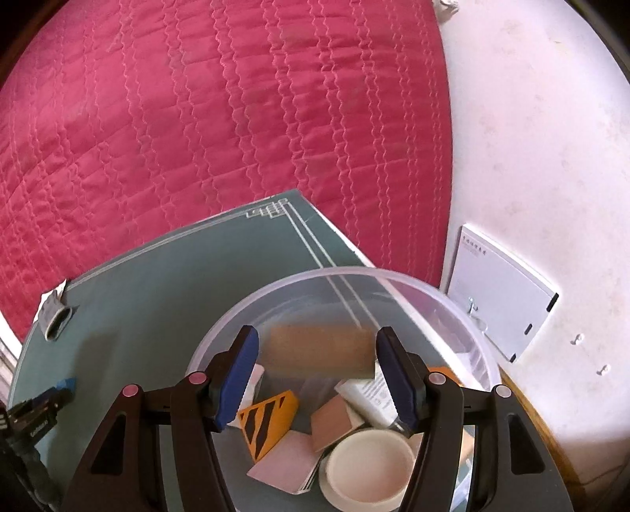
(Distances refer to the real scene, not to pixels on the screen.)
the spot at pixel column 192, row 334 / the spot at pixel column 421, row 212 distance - 67 centimeters
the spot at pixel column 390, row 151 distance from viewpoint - 53 centimeters
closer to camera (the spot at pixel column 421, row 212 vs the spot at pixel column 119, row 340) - The spot at pixel column 119, row 340
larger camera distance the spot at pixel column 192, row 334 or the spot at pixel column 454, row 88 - The spot at pixel column 454, row 88
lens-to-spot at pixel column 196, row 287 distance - 29 centimeters
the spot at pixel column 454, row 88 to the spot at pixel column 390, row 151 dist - 33 centimeters
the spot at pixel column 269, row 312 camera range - 21 centimeters
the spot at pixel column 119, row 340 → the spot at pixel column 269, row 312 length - 22 centimeters
